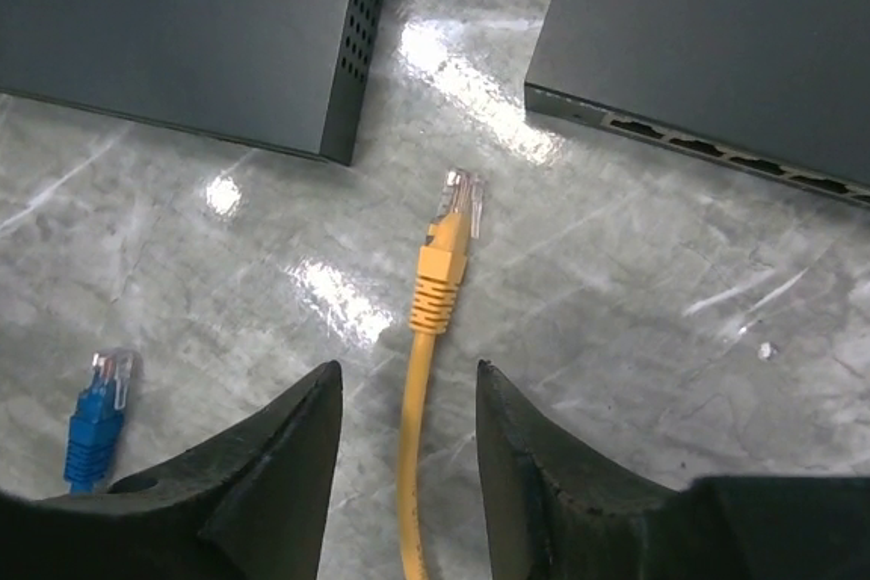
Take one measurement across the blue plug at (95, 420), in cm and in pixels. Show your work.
Actual size ≈ 1.4 cm
Edges: (75, 414), (121, 428)
Apparent size = √((121 - 75)² + (428 - 414)²) = 48 px
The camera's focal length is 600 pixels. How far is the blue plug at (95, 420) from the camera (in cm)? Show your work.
Depth = focal length × actual size / apparent size = 600 × 1.4 / 48 = 17.5 cm
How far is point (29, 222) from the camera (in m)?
0.19
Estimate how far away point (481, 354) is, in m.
0.17
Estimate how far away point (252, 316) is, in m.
0.18
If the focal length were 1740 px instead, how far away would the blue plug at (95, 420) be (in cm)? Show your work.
Depth = focal length × actual size / apparent size = 1740 × 1.4 / 48 = 50.8 cm
